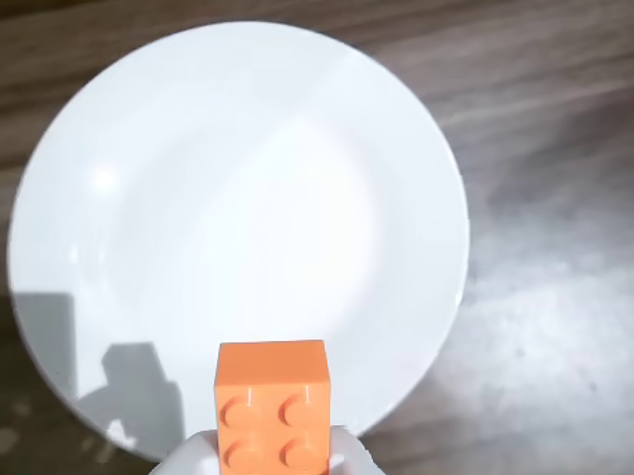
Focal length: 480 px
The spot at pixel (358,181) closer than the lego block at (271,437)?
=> No
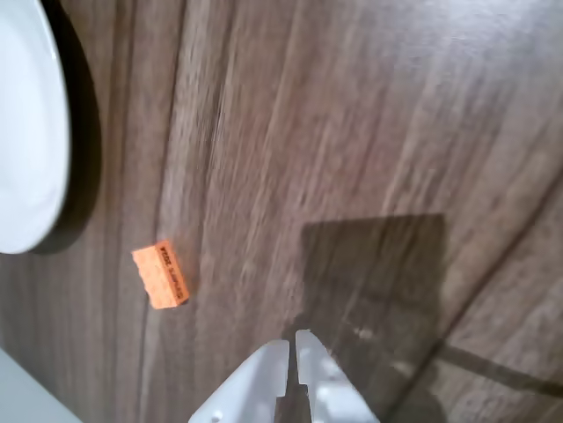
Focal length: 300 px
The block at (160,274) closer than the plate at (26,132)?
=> Yes
